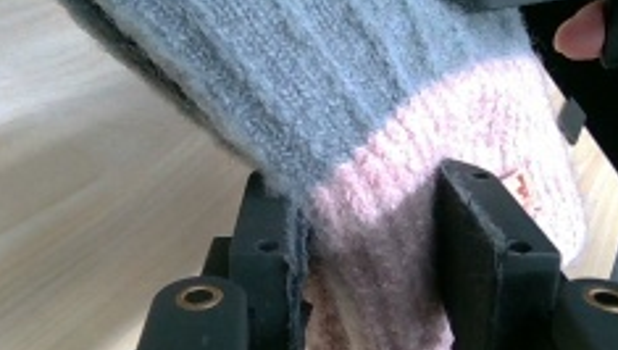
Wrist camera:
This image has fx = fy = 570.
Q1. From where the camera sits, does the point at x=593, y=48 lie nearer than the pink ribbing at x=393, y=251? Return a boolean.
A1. false

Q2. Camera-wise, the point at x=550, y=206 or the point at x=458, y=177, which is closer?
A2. the point at x=458, y=177

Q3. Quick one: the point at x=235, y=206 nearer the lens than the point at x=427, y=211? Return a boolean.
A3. false

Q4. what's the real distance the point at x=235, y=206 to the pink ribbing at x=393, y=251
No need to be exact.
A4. 138 millimeters

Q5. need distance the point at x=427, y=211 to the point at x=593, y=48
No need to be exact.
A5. 109 millimeters

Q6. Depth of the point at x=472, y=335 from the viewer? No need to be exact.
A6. 79 millimeters

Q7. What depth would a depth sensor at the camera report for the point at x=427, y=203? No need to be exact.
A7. 94 millimeters

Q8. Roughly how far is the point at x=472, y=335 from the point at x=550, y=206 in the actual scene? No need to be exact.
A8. 55 millimeters

